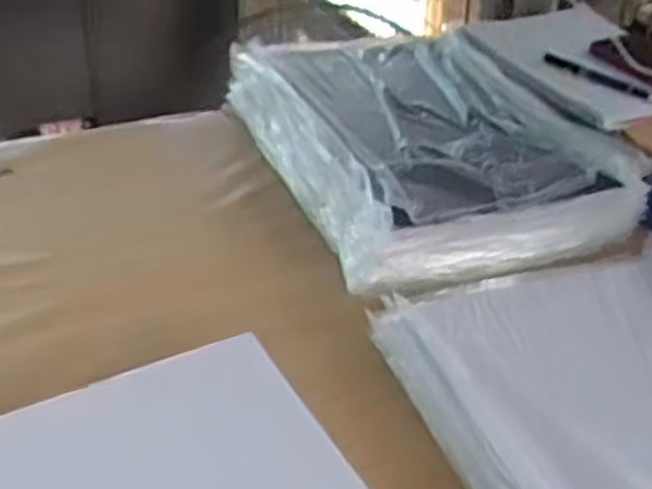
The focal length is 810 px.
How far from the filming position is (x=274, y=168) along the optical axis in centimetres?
93.9

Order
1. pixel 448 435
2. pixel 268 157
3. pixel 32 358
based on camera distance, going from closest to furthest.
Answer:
1. pixel 448 435
2. pixel 32 358
3. pixel 268 157

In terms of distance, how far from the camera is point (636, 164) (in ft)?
2.698

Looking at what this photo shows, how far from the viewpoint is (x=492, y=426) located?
594 millimetres

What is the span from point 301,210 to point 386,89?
0.673ft

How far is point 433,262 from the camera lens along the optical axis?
0.760m

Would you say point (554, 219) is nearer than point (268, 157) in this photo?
Yes

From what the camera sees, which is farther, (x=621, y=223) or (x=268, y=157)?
(x=268, y=157)

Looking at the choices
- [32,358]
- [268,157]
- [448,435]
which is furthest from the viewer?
[268,157]

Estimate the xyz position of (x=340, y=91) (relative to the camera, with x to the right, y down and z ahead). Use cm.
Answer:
(1.7, -18.2, 96.7)

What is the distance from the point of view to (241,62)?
3.354ft

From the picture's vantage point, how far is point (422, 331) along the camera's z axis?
0.673 m

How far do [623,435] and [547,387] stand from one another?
0.218 ft

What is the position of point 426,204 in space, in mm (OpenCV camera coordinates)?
(96, -38, 767)

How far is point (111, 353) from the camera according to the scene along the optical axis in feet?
2.519

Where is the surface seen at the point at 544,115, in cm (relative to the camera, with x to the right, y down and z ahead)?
(25.0, -14.7, 91.7)

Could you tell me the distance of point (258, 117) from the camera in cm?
101.0

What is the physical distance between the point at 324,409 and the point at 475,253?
0.688 feet

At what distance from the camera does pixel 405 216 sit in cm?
73.6

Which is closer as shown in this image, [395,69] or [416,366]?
[416,366]

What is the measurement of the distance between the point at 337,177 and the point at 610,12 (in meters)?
0.639

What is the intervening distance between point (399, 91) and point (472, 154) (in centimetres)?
17.0

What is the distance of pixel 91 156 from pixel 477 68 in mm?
483
